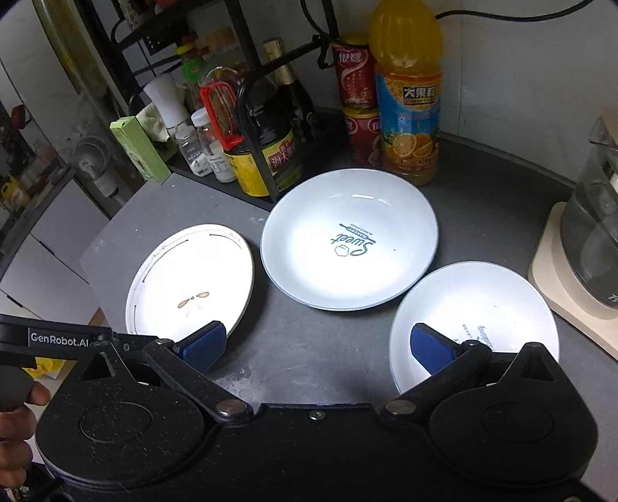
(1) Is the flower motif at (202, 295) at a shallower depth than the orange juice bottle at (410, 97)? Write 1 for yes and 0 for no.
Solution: 0
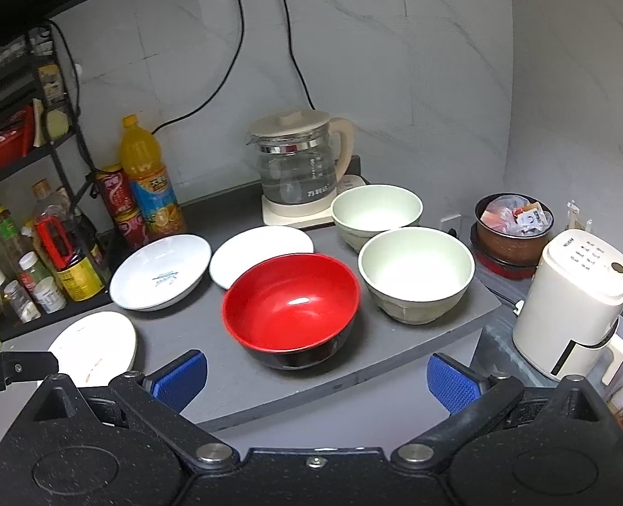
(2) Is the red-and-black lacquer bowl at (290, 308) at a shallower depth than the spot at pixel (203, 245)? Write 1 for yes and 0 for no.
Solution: 1
